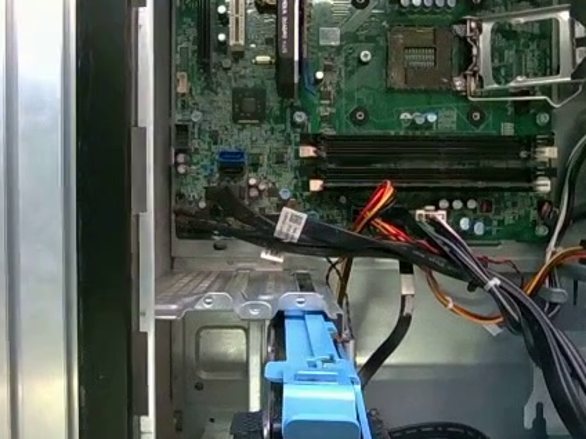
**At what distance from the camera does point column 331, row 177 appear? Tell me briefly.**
Roughly 34.2 cm.

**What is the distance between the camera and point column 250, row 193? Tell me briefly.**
Its depth is about 35.1 cm.

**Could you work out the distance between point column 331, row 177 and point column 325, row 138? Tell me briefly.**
Around 2.5 cm.

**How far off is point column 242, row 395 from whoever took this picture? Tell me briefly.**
Looks like 36.9 cm.

